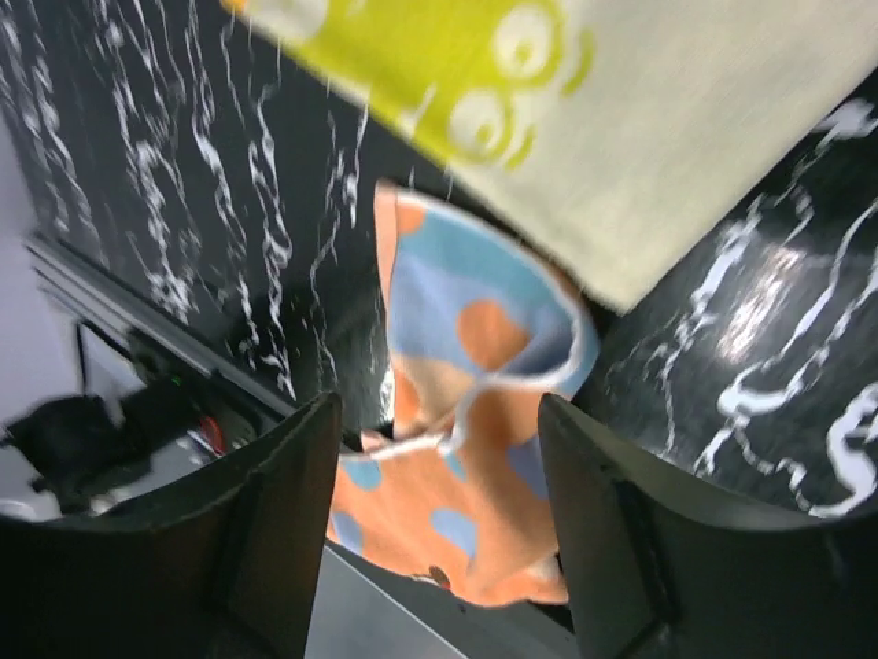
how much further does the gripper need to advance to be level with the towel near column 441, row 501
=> The towel near column 441, row 501: 0.05 m.
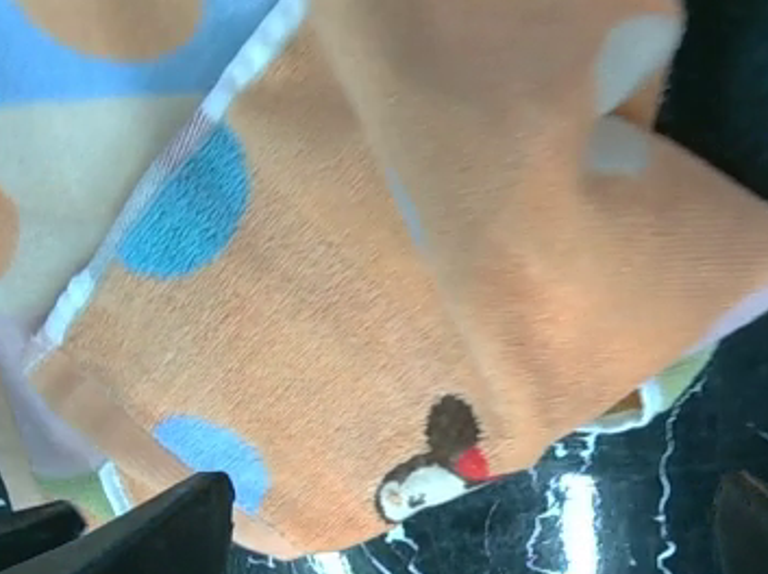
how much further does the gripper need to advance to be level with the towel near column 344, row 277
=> The towel near column 344, row 277: 0.09 m.
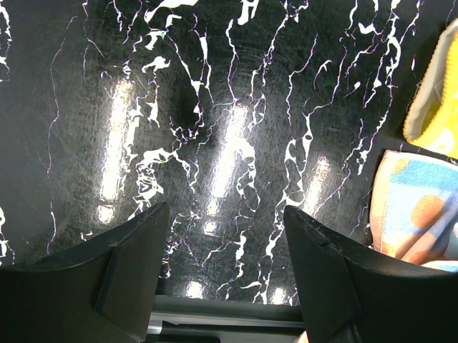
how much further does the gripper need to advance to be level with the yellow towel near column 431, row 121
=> The yellow towel near column 431, row 121: 0.13 m.
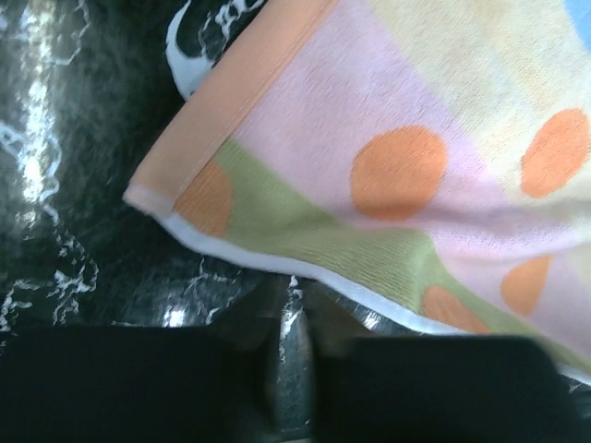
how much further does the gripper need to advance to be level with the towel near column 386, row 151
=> The towel near column 386, row 151: 0.03 m.
